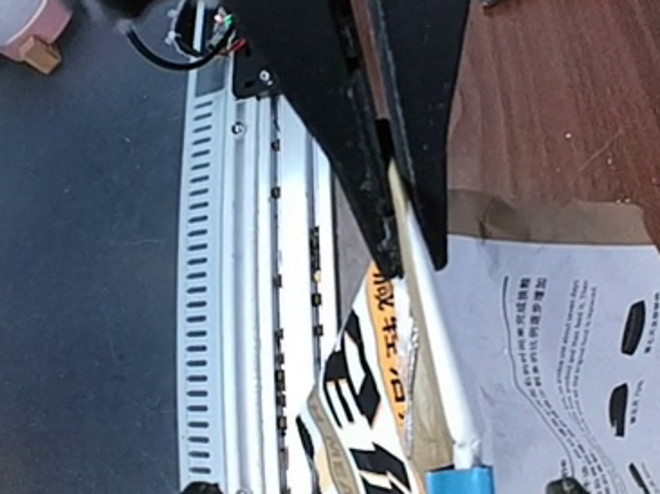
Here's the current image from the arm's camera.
the point at [507, 116] depth (meters)	0.39
measured depth of the point at [168, 314] (meters)	0.46
the point at [100, 258] distance to camera (meters)	0.50
the point at [522, 188] distance from lens (meters)	0.38
sensor-to-point at [361, 170] distance (meters)	0.12
Euclidean the point at [507, 116]–the point at [345, 464] (meters)	0.28
